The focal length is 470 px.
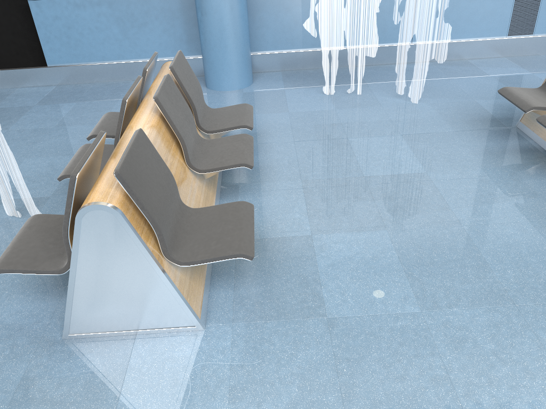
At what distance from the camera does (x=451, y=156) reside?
3915 millimetres

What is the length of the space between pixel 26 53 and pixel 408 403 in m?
6.50

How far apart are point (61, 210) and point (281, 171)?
1.70 meters

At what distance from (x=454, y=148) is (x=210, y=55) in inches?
117

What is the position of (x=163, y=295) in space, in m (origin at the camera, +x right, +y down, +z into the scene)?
(-0.53, 0.44, 2.30)

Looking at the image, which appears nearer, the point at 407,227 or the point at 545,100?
the point at 407,227

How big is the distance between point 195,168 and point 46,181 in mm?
1584

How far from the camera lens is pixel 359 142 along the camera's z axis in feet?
13.9

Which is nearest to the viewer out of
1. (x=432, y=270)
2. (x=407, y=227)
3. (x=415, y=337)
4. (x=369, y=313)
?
(x=415, y=337)

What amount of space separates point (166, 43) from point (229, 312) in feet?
14.8

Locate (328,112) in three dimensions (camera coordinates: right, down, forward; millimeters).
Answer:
(579, -961, 4913)

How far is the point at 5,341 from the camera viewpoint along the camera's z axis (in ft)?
7.98

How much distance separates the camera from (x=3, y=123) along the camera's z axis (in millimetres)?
5129

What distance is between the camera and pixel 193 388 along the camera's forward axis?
2132 millimetres

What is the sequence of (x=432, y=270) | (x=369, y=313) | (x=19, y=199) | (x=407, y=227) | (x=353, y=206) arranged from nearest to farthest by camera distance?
(x=369, y=313)
(x=432, y=270)
(x=407, y=227)
(x=353, y=206)
(x=19, y=199)

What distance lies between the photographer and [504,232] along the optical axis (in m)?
2.99

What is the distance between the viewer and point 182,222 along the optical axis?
2.55m

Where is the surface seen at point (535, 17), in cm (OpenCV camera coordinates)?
(334, -239, 603)

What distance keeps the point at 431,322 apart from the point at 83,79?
5.51m

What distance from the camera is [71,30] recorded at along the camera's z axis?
5900 millimetres

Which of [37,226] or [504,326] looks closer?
[504,326]

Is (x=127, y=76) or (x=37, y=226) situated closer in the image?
(x=37, y=226)

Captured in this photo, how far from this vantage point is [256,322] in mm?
2452
